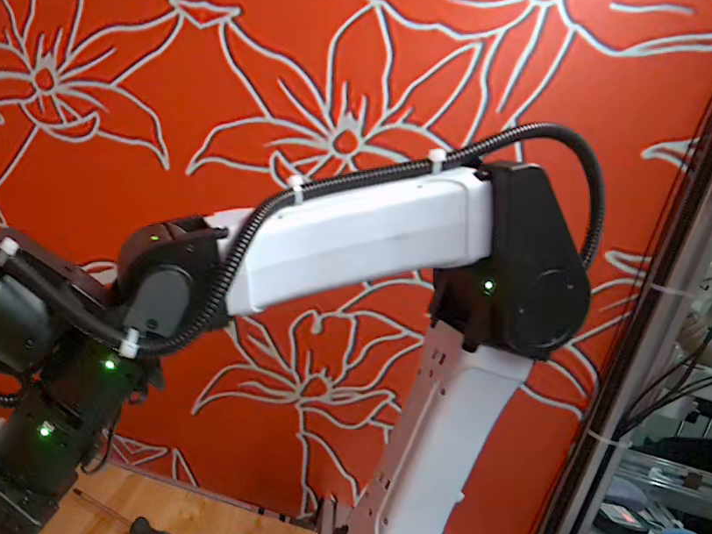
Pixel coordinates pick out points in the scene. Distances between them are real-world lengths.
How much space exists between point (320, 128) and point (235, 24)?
0.156 metres

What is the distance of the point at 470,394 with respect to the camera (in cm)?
45.0

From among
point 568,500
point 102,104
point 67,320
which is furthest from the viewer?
point 568,500

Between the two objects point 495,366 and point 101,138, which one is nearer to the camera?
point 495,366

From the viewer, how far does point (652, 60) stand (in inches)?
29.87

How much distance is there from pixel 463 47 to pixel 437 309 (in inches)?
14.93

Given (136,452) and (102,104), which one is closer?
(102,104)

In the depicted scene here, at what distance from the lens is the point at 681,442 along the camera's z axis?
4.649 ft

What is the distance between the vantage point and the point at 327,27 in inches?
29.23

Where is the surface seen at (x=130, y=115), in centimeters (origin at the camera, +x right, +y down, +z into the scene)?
(-29.6, -18.8, 75.2)

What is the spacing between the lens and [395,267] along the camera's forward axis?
40.3cm

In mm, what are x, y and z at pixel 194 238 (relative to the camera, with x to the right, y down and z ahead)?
(-96, -16, 344)

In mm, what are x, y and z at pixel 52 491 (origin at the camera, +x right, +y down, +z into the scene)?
(-192, 134, 333)

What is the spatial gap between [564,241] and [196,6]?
1.739 ft

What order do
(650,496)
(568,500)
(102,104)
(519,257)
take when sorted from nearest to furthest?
(519,257) < (102,104) < (568,500) < (650,496)

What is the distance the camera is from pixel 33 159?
2.486 ft

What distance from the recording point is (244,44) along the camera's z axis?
74.2 cm

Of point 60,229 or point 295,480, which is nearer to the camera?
point 60,229

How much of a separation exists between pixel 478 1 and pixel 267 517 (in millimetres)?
616

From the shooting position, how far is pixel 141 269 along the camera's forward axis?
1.093ft

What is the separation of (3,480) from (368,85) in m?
0.585

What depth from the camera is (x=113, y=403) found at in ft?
1.121

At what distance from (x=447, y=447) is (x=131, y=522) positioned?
1.335ft
